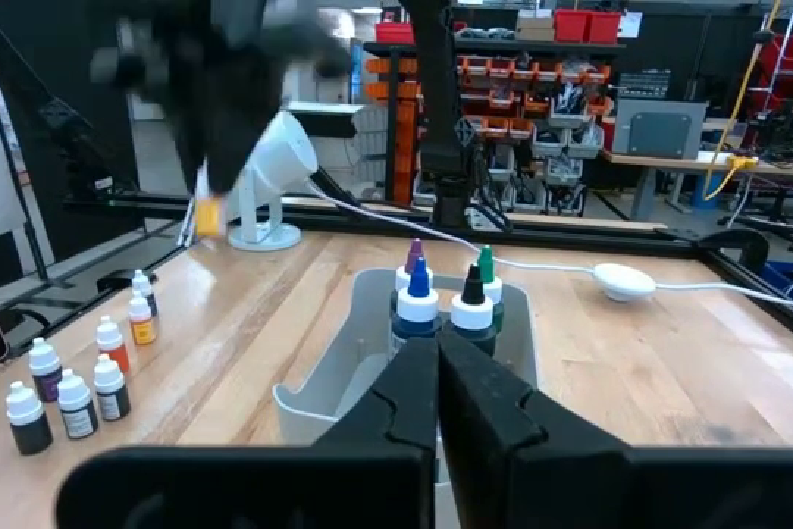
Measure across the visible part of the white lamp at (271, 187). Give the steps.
Actual size ~ 18.9 cm
Endpoints: (256, 251), (290, 114)
Apparent size = sqrt((290 - 256)**2 + (251 - 114)**2) = 141 px
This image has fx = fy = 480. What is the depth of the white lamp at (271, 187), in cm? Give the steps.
Depth = focal length * actual size / apparent size = 480 * 18.9 / 141 = 64.3 cm
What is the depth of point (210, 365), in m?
0.406
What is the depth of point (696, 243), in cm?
67.9
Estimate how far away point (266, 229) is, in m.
0.684
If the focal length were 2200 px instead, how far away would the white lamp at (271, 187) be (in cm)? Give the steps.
Depth = focal length * actual size / apparent size = 2200 * 18.9 / 141 = 294.9 cm
